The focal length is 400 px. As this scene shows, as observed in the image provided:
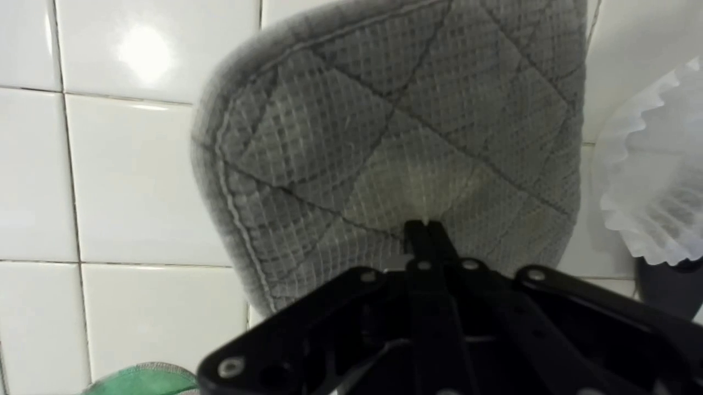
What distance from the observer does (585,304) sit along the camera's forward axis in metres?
0.106

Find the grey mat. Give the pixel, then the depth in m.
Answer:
(395, 137), 0.149 m

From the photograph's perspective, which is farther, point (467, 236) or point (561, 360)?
point (467, 236)

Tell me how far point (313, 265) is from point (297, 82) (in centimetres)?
7.2

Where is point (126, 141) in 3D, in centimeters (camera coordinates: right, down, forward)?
(-14.3, -3.7, 25.2)

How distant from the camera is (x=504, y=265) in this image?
19.4 centimetres

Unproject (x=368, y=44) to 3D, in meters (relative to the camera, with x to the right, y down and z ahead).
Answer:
(0.005, -0.051, 0.130)

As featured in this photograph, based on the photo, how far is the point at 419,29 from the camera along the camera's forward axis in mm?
134

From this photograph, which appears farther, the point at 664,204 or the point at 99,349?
the point at 664,204

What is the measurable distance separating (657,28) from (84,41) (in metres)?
0.371

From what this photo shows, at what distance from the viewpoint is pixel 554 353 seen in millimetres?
81

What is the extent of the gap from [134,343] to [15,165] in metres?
0.145

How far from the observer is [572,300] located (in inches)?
4.28

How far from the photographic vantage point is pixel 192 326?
30.1cm

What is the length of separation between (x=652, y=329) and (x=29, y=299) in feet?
1.129

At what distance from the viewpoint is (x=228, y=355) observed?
0.089 metres

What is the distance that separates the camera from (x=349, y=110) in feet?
0.452

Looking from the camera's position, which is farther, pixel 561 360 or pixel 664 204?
pixel 664 204
